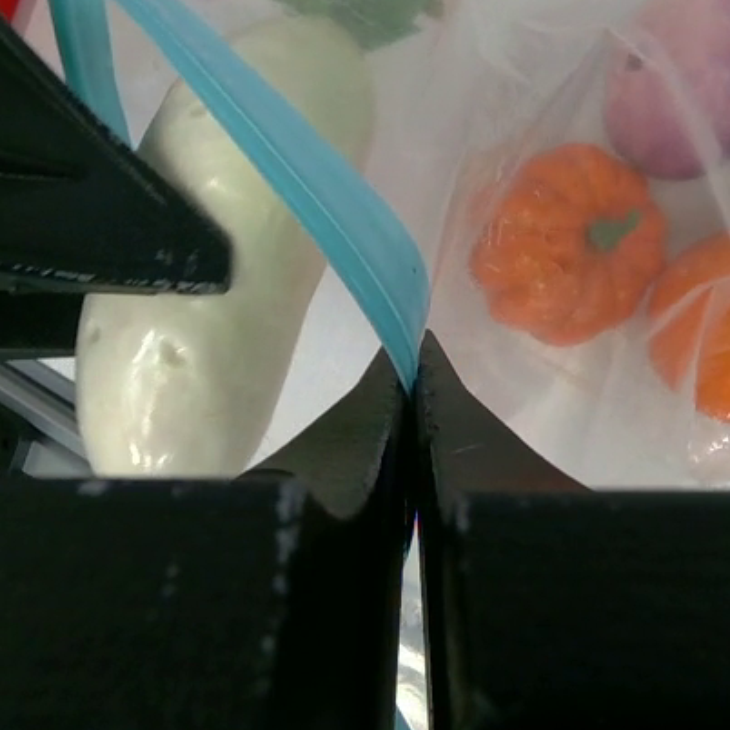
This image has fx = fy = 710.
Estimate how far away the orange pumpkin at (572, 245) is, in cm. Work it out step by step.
Physical span ≈ 8.3 cm
Edges: (520, 329), (624, 164)
Apparent span = √((624 - 520)² + (329 - 164)²) = 195 px
Depth = focal length · physical span / apparent span = 710 · 8.3 / 195 = 30.2 cm
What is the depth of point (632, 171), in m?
0.302
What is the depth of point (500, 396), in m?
0.343
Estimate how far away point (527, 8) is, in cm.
34.0
